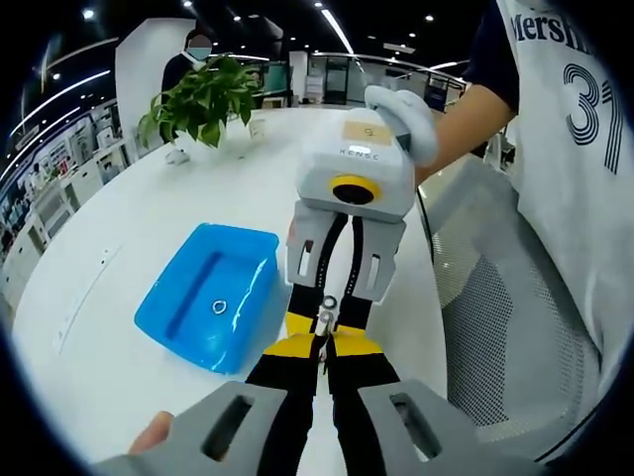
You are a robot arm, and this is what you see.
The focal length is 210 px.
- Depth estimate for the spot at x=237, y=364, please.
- 169 mm
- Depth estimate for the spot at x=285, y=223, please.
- 349 mm
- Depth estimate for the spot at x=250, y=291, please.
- 190 mm
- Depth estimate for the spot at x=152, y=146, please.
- 1017 mm
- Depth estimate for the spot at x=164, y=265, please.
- 263 mm
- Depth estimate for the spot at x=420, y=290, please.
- 256 mm
